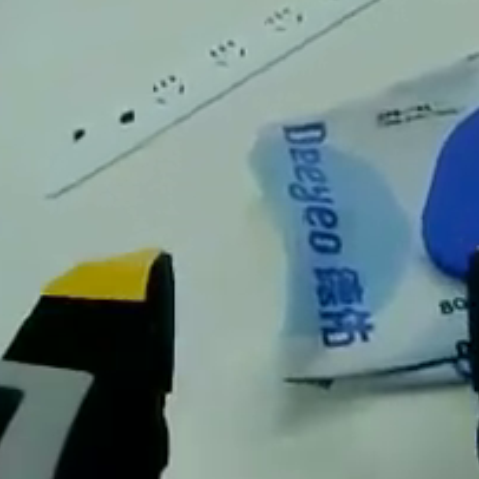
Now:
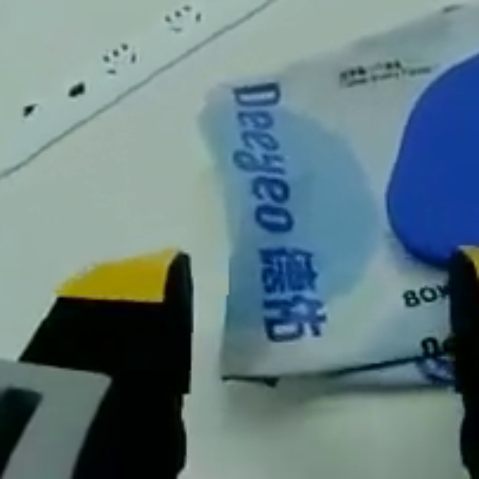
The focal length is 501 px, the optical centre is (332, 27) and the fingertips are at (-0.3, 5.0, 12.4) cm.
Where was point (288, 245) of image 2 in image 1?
[338, 264]
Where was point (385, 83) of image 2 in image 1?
[417, 123]
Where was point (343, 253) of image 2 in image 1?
[384, 271]
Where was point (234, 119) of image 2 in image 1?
[287, 155]
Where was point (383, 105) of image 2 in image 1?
[415, 142]
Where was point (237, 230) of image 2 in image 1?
[293, 252]
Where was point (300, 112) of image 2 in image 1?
[346, 150]
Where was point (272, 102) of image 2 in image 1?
[318, 140]
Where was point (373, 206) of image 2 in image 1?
[409, 230]
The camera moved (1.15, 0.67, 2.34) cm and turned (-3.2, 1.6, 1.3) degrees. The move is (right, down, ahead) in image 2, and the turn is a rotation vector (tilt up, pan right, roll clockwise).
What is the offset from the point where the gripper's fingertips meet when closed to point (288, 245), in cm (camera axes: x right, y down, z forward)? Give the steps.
Match in image 1: (338, 264)
Lens distortion: too large to triangulate
Estimated depth ≈ 13.0 cm
Right of the camera ≈ -1.2 cm
Down from the camera ≈ 6.1 cm
Offset = (right, down, depth) - fingertips = (-1.2, 6.1, 13.0) - (-0.3, 5.0, 12.4) = (-0.9, 1.1, 0.6) cm
If I closed now, would that point be between the fingertips? maybe
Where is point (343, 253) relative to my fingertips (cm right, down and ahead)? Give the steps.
Match in image 1: (384, 271)
Lens distortion: too large to triangulate
Estimated depth ≈ 13.1 cm
Right of the camera ≈ 0.3 cm
Down from the camera ≈ 6.4 cm
Offset = (right, down, depth) - fingertips = (0.3, 6.4, 13.1) - (-0.3, 5.0, 12.4) = (0.6, 1.4, 0.7) cm
If I closed now, would that point be between the fingertips? maybe
